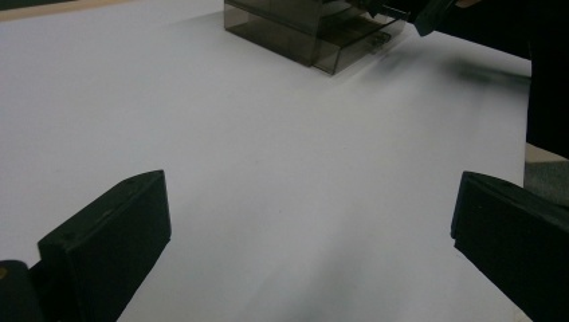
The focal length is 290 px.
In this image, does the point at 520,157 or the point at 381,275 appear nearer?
the point at 381,275

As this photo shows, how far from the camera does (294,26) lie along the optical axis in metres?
0.314

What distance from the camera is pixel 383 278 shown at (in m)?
0.162

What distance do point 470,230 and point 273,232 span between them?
0.113m

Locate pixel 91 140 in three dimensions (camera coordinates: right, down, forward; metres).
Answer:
(-0.137, -0.015, 0.205)

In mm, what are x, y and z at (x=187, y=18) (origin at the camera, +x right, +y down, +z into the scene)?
(-129, -189, 383)

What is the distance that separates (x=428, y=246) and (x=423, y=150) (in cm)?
9.8

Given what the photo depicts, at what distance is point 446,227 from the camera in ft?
0.637

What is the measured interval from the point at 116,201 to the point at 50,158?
0.164m

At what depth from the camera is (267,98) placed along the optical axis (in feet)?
0.899

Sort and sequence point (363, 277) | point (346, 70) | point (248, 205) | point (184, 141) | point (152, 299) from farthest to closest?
point (346, 70), point (184, 141), point (248, 205), point (363, 277), point (152, 299)

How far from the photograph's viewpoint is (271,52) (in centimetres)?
34.4

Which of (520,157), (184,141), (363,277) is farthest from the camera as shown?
(520,157)

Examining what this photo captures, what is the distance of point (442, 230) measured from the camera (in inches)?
7.58

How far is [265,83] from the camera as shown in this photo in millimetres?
291

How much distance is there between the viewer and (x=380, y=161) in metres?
0.233

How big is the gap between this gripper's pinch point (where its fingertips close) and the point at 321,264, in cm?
7.2

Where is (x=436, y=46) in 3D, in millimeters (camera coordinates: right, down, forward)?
(231, -175, 440)

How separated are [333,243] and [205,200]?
83 millimetres

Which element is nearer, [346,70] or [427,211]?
[427,211]

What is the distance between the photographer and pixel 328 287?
0.506 feet

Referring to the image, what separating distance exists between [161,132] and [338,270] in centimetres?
16.0

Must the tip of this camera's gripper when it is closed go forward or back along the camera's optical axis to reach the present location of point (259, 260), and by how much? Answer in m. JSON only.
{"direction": "forward", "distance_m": 0.046}

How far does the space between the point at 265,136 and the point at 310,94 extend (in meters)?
0.083

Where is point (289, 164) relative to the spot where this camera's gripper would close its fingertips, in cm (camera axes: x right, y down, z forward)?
(-0.6, -0.5, 10.2)

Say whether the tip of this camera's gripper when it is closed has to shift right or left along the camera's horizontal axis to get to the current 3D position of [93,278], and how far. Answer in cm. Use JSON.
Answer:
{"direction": "left", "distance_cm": 4.8}

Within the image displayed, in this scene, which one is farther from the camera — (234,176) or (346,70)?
(346,70)
